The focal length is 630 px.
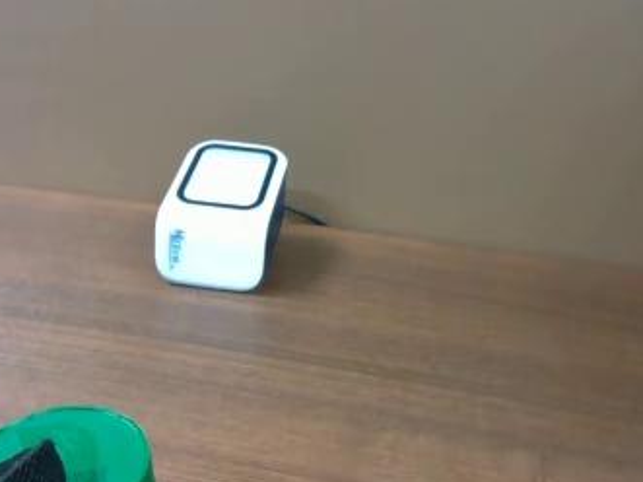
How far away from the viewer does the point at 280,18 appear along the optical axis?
22.53 inches

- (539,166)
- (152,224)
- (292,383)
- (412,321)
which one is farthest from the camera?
(152,224)

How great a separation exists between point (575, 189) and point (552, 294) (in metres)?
0.111

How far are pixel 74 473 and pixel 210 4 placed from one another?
0.462 metres

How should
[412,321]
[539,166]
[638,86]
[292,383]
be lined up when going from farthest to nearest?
[539,166], [638,86], [412,321], [292,383]

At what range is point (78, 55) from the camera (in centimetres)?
62.3

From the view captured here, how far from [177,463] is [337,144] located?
35.4 cm

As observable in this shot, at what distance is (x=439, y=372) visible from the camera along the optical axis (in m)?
0.431

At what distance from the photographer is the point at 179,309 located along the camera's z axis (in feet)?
1.594

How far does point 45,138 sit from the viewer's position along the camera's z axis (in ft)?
2.191

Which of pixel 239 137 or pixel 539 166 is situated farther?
pixel 239 137

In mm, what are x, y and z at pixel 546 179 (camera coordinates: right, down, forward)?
(214, -58, 584)

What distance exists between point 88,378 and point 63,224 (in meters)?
0.249

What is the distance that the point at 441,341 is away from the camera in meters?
0.464

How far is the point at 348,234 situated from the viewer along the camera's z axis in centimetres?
63.2

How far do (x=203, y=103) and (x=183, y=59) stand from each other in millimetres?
44

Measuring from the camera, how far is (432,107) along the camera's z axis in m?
0.578

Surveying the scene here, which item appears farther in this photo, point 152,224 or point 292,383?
point 152,224

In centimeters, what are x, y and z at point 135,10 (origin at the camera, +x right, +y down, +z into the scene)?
(-17.0, -21.2, 59.5)

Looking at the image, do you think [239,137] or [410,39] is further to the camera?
[239,137]

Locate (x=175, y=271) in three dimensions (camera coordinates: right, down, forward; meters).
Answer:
(-0.115, 0.024, 0.514)

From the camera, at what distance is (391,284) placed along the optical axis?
0.540 metres

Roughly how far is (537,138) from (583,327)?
182mm
